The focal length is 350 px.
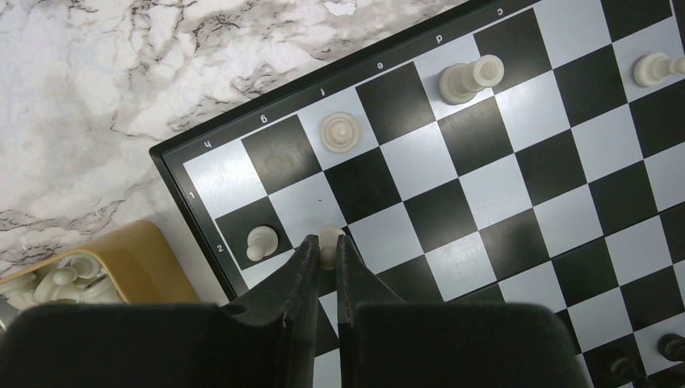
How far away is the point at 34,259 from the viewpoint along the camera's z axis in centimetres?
20.4

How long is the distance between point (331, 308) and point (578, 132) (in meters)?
0.16

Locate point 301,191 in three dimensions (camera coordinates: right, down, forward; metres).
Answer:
(-0.023, -0.003, 0.183)

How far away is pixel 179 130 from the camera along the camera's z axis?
0.19 metres

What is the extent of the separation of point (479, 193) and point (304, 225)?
3.71 inches

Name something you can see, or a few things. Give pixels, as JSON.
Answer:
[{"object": "tan container", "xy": [97, 271]}, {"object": "whitish pawn", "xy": [328, 239]}]

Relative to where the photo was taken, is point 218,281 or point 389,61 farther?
point 218,281

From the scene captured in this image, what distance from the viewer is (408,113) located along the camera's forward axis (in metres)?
0.18

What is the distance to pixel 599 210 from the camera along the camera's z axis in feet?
0.62

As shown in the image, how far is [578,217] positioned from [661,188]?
0.05 metres

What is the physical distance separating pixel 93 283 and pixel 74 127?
88 mm

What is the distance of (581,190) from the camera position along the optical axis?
0.19m

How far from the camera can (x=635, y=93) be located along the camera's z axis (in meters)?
0.18

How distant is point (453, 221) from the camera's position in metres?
0.19

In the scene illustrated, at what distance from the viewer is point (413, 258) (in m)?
0.19

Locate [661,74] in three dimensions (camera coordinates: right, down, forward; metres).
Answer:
(0.155, -0.060, 0.170)

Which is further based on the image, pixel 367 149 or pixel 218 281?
pixel 218 281

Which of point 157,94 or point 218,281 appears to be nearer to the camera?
point 157,94
